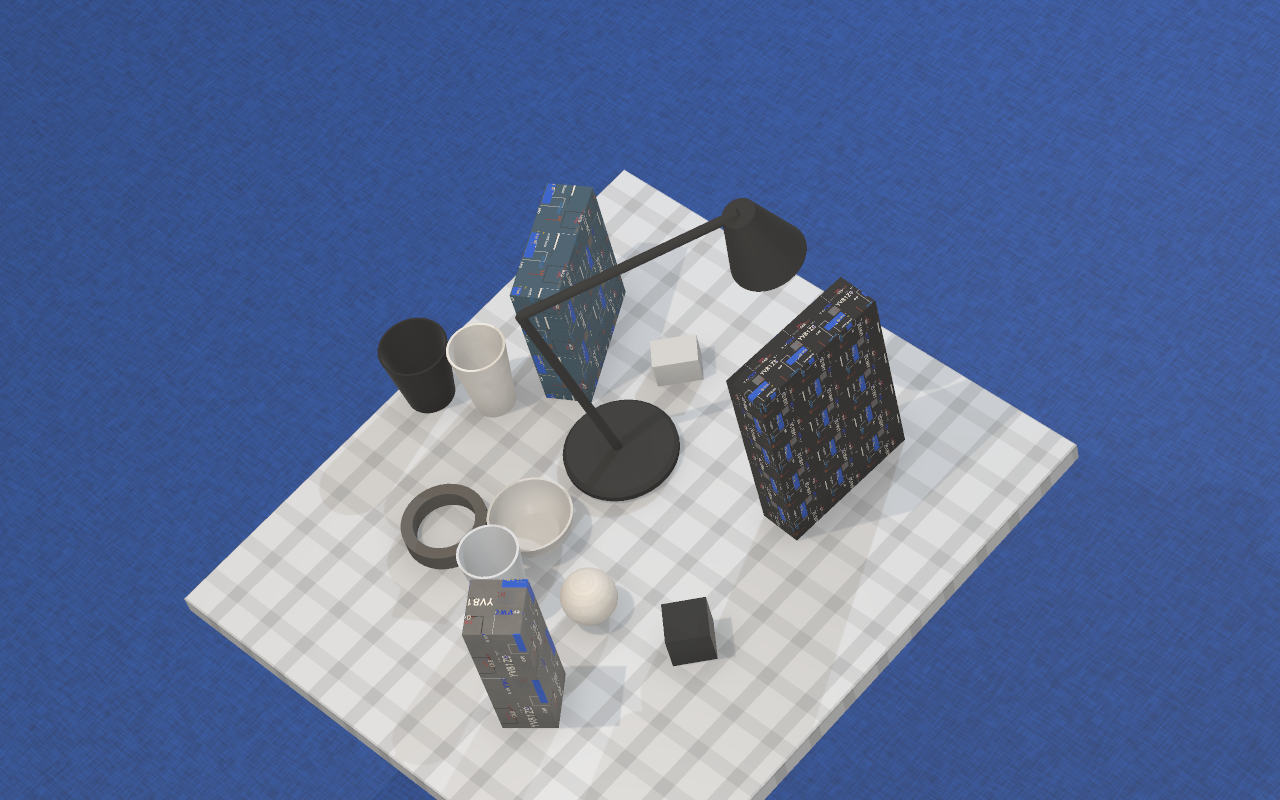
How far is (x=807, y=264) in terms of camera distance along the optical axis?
490.8 centimetres

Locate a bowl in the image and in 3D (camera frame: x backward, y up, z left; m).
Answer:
(533, 514), at (-3.961, -0.135, 0.126)

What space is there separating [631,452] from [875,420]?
0.306m

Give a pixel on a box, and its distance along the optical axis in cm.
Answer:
(817, 408), 374.6 cm

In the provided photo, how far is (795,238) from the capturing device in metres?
3.721

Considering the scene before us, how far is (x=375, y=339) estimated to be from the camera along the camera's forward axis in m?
4.976

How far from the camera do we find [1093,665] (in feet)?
14.557

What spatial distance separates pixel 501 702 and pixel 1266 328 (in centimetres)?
146.3

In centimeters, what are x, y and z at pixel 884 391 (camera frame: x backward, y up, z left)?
(-383.3, 1.0, -27.9)

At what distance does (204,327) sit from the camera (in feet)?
16.568

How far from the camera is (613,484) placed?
394.8cm

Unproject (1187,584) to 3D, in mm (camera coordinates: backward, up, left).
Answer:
(-4481, -246, -731)

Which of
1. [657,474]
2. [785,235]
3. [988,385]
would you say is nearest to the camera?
[785,235]

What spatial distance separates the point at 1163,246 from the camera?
4.808 meters

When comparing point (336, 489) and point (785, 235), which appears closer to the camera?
point (785, 235)

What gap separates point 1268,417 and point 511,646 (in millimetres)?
1410

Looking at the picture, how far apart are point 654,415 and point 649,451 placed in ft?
0.169

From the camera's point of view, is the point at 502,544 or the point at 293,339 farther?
the point at 293,339

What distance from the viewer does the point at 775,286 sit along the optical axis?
3.720m
